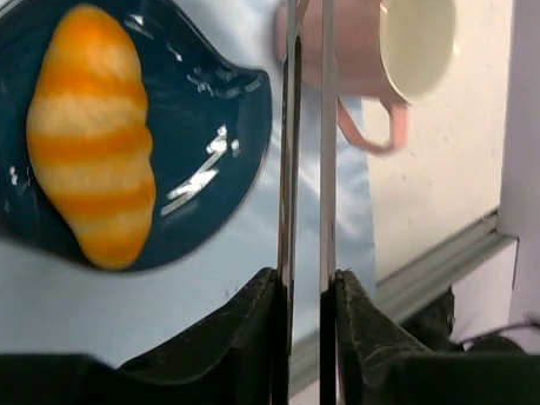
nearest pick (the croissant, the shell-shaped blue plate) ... the croissant
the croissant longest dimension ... 13.0 centimeters
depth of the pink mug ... 29.3 centimeters
